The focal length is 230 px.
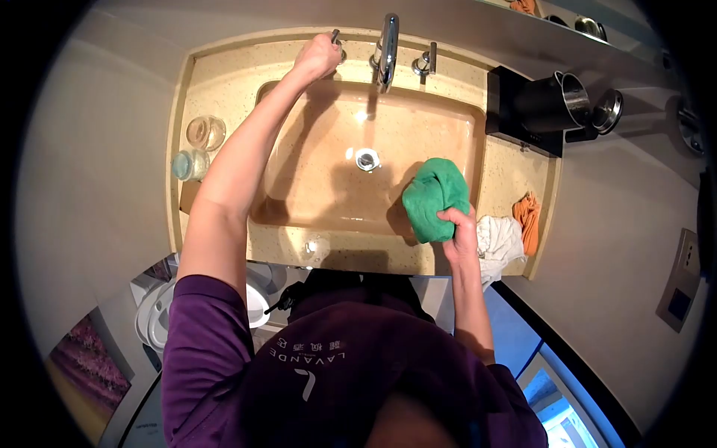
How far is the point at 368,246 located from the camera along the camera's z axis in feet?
1.783

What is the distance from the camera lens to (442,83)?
1.471 ft

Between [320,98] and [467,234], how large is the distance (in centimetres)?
49.2

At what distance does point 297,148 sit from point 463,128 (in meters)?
0.476

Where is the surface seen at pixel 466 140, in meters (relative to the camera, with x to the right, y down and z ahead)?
(0.292, -0.245, 0.588)

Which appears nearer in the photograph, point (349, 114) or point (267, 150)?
point (267, 150)

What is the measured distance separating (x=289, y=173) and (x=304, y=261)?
0.802 feet

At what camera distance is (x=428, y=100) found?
55.5cm

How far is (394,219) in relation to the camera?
0.627 metres

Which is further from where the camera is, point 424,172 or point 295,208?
point 295,208

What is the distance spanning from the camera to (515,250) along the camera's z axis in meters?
0.524

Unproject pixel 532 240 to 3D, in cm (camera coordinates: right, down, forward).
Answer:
(46.8, 4.4, 51.8)

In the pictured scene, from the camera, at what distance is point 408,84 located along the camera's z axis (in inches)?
17.75

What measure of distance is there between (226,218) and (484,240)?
0.558 m

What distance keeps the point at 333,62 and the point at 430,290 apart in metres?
1.478

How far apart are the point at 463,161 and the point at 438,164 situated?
244 mm

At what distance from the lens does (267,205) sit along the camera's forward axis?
0.605m

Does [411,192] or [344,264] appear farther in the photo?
[344,264]

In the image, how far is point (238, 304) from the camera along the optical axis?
0.186 m

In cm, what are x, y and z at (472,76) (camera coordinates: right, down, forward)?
(26.9, -37.4, 44.6)

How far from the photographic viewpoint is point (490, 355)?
1.131 feet

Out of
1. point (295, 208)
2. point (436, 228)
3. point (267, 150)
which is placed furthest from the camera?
point (295, 208)

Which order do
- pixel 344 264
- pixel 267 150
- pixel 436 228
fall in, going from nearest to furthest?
pixel 267 150 → pixel 436 228 → pixel 344 264
